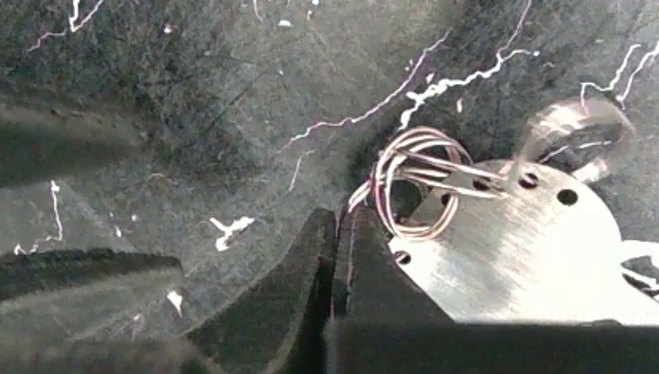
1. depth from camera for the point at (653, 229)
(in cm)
About 14.2 cm from the camera.
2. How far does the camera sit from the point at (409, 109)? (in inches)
About 5.8 in from the camera.
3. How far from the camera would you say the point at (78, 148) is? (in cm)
Somewhere near 16.0 cm.
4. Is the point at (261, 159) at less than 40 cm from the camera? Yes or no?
yes
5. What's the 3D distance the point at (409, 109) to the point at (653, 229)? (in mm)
58 mm or so.
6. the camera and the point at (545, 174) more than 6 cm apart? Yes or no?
yes
